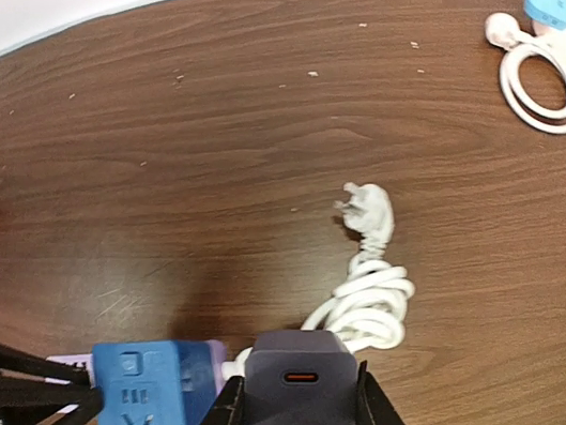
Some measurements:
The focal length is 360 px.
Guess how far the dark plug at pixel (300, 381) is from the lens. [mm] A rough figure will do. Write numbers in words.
Eighty-three millimetres

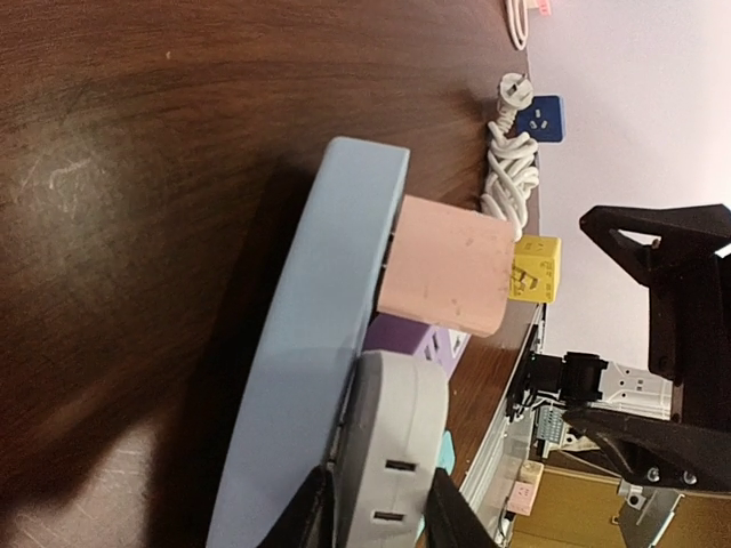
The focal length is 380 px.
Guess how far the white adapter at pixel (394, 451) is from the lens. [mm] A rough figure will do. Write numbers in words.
Seventy-nine millimetres

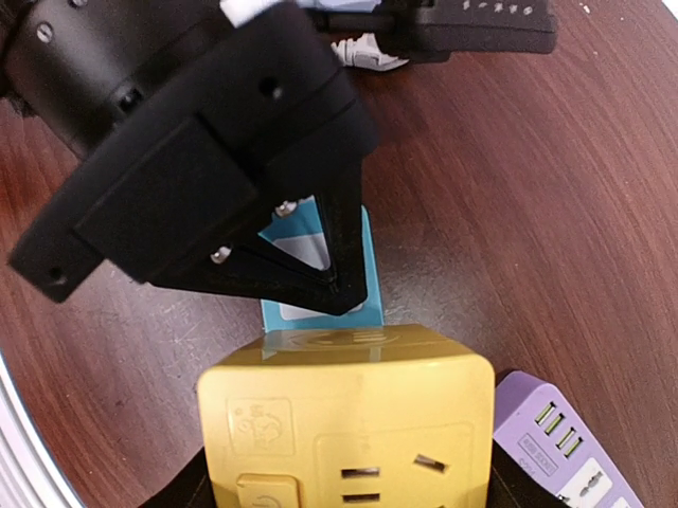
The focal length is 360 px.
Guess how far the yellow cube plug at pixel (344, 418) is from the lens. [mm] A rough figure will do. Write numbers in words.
Sixty-one millimetres

